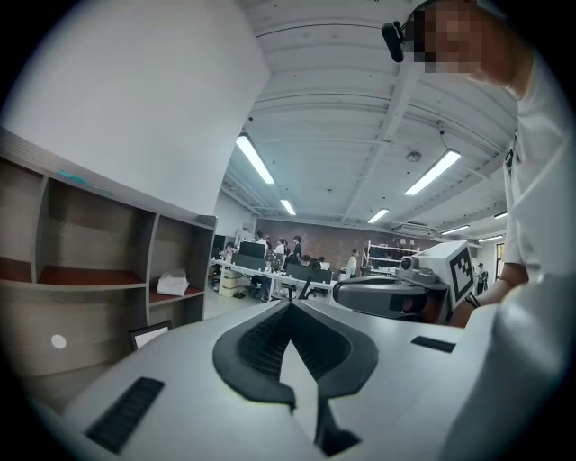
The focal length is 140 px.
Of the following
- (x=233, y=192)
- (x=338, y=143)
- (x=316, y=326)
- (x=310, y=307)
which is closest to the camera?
(x=316, y=326)

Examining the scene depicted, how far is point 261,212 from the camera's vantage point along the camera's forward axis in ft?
14.94

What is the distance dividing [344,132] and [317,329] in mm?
2191

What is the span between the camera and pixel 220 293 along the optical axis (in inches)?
105.34

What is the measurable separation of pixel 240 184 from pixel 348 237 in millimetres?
3705

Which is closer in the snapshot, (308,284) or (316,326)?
(316,326)

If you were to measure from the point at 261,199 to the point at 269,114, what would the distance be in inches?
107.96

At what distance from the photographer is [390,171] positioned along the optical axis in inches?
79.93

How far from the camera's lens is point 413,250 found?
377.5cm

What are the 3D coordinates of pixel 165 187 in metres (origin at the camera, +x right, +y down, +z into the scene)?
(-0.467, -0.165, 0.399)

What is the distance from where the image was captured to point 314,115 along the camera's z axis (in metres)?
1.39

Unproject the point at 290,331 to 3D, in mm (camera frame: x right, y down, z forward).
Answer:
(2, 82, 95)

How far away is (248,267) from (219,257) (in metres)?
0.85

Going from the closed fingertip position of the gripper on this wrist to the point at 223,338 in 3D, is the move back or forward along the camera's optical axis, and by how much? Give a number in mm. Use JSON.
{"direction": "back", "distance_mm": 60}

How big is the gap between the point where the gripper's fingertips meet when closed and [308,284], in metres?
1.77

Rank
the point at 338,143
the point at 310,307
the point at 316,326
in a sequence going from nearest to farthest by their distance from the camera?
the point at 316,326 < the point at 310,307 < the point at 338,143

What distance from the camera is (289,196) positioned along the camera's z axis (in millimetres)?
4013

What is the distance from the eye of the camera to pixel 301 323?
0.09 meters

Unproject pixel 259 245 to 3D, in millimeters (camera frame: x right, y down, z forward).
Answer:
(-572, 293, 2714)

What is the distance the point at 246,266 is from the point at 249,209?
238.2 centimetres

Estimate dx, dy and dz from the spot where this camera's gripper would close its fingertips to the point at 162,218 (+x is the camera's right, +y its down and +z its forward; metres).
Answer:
(-0.489, -0.102, 0.301)

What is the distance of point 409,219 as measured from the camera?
3.32 metres

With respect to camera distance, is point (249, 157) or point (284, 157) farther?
point (284, 157)

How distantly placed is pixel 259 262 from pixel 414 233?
514.5 cm

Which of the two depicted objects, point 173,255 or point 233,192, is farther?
point 233,192

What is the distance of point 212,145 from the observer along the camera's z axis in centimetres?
58.3

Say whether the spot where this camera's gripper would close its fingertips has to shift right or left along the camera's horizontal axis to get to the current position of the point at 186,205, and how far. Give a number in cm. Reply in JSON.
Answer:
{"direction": "left", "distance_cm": 45.5}
